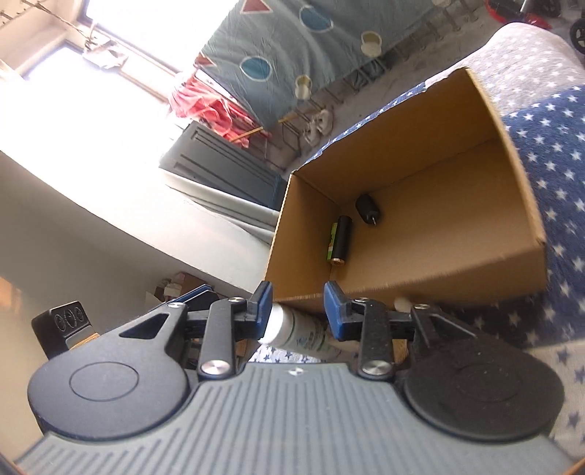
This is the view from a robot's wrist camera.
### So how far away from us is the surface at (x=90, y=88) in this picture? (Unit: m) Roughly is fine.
I'd say 1.45 metres.

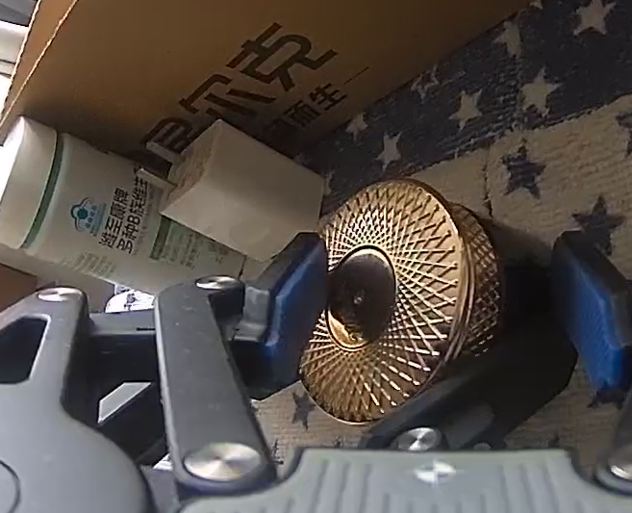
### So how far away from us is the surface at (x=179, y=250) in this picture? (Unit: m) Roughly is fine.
I'd say 0.31 metres.

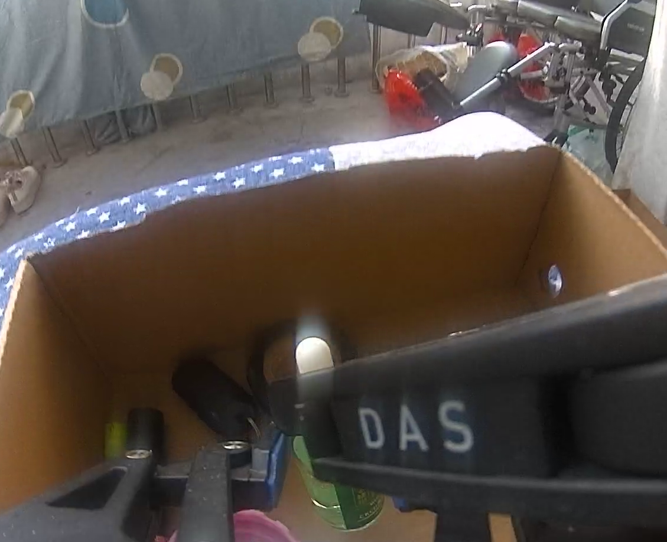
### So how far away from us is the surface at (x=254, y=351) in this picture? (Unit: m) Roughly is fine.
I'd say 0.28 metres.

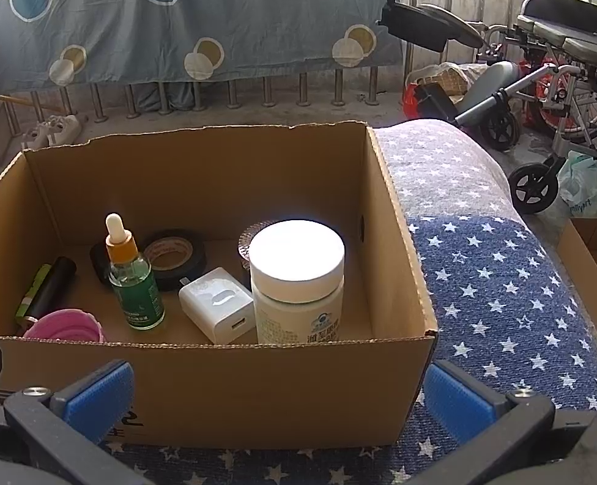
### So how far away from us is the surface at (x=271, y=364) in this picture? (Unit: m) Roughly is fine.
I'd say 0.21 metres.

